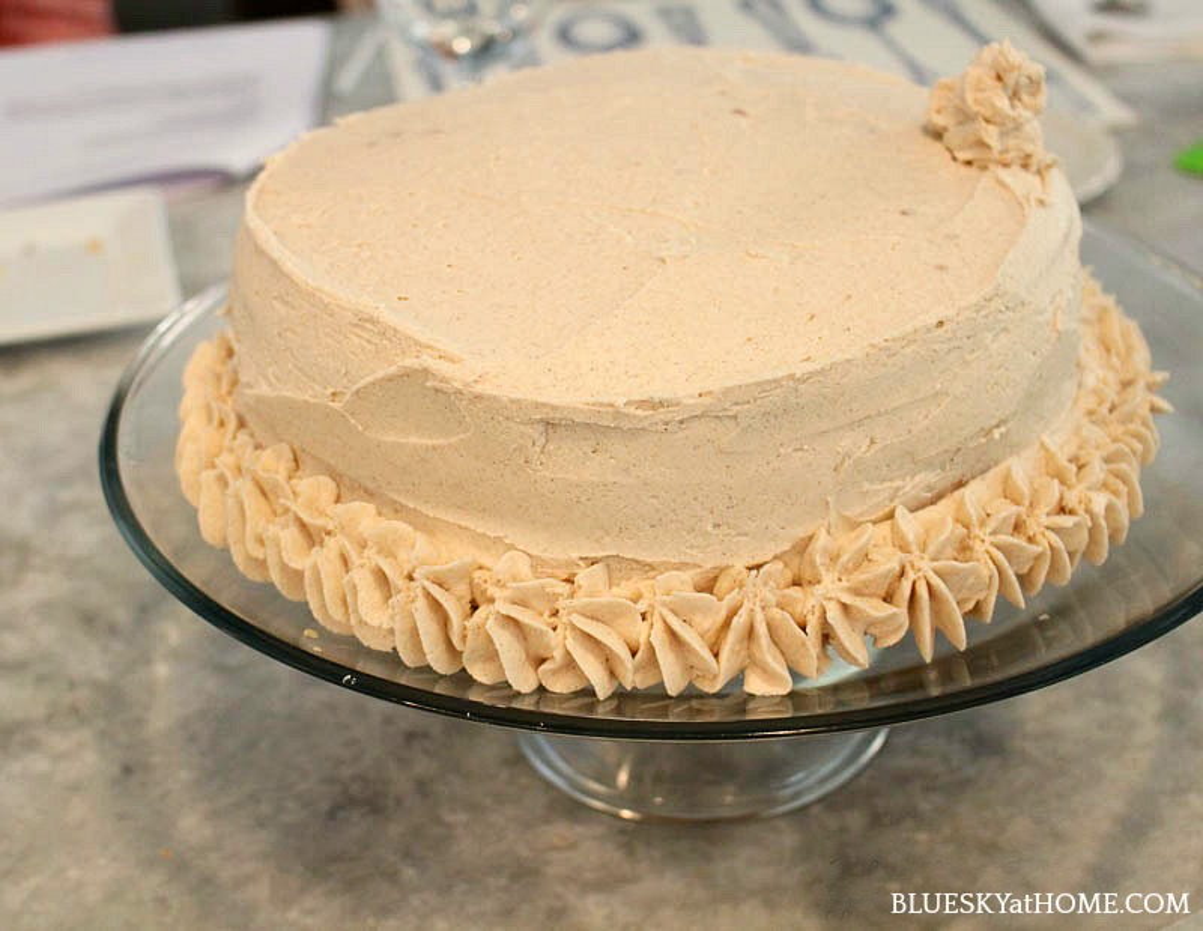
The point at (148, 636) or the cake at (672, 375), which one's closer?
The closer one is the cake at (672, 375).
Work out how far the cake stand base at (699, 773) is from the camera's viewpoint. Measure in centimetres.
Roughly 65.9 centimetres from the viewpoint.
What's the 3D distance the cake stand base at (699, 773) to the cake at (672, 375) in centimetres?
Close to 15.9 centimetres.
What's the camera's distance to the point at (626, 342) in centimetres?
Roughly 56.0 centimetres.
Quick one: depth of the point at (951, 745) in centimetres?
The camera is 67.0 centimetres from the point at (951, 745).
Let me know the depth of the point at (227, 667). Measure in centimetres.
Approximately 71.6 centimetres.
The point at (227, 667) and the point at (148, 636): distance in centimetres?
Just about 3.6 centimetres.
